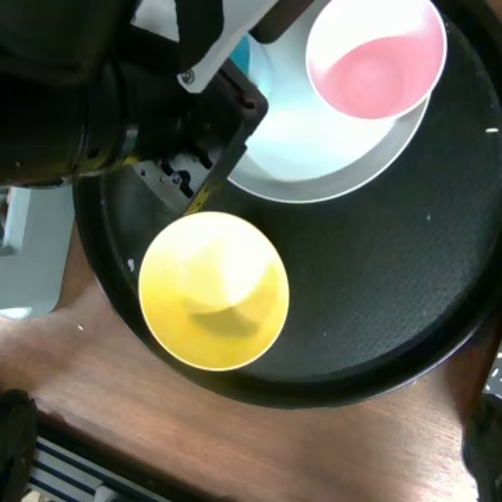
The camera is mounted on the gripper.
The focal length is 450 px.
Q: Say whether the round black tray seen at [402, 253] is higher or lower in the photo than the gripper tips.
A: higher
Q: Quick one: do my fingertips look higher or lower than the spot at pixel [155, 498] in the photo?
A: higher
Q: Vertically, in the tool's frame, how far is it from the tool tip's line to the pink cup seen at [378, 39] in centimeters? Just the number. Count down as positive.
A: -7.4
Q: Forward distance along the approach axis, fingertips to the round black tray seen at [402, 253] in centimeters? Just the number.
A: 24.4
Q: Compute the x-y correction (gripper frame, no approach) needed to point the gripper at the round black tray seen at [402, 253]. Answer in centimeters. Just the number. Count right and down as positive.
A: (11.6, 7.5)
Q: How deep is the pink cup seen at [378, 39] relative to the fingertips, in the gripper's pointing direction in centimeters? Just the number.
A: 27.7
